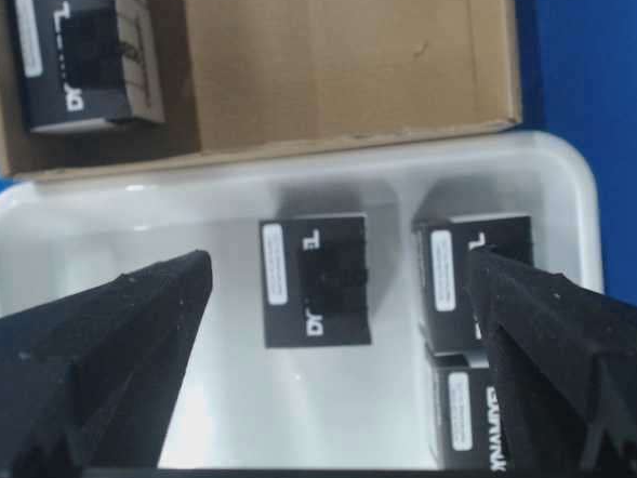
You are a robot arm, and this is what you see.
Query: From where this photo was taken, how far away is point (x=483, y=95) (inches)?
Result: Around 13.4 in
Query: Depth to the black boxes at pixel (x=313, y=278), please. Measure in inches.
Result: Around 12.1 in
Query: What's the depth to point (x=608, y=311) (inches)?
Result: Around 4.3 in
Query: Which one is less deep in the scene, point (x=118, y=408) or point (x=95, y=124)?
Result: Point (x=118, y=408)
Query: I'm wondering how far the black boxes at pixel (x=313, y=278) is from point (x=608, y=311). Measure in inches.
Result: Around 8.0 in
